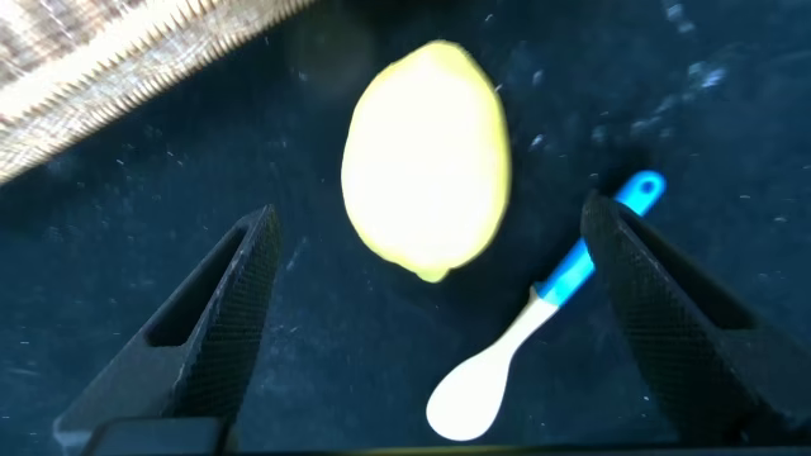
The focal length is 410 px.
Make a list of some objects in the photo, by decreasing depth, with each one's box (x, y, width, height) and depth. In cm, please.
- blue and white spoon: [426, 171, 241, 270]; 23.4 cm
- yellow lemon: [341, 41, 170, 241]; 13.8 cm
- beige woven mat: [0, 0, 312, 184]; 11.4 cm

